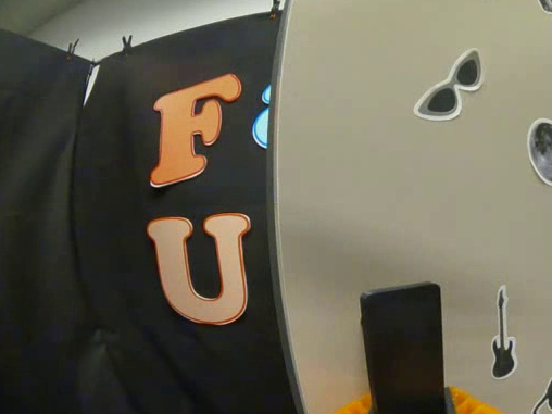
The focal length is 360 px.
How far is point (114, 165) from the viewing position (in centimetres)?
95.8

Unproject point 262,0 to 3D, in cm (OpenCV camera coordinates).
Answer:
(-11.6, -70.6, 92.1)

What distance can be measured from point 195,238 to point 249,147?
272mm

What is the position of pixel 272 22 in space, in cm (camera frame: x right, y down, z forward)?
(-6.3, -55.7, 84.4)

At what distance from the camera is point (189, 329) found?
0.855 m

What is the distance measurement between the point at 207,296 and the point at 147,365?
1.152 ft

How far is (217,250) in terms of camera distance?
827 millimetres

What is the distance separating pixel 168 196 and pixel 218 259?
0.748 ft

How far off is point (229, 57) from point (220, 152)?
11.75 inches

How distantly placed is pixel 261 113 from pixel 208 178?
8.22 inches

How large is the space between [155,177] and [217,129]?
0.710ft

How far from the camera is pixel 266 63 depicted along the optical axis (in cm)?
82.5

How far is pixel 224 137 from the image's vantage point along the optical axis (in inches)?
33.08

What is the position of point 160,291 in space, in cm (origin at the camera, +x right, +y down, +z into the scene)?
(-32.0, 23.4, 88.8)

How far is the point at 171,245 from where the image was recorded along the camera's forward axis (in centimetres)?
87.9

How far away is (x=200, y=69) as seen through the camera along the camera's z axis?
2.934 ft

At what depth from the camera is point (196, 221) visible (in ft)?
2.800

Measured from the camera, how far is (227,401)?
81.3 centimetres
